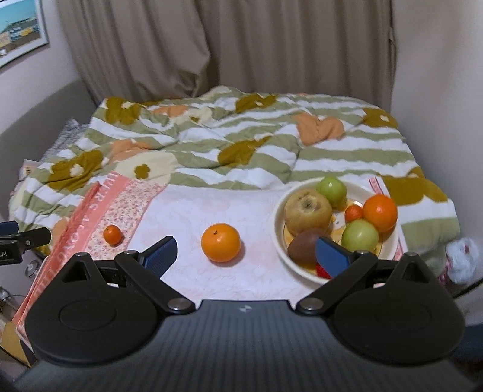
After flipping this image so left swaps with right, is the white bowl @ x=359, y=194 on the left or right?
Left.
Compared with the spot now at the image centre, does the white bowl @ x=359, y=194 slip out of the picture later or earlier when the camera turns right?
Later.
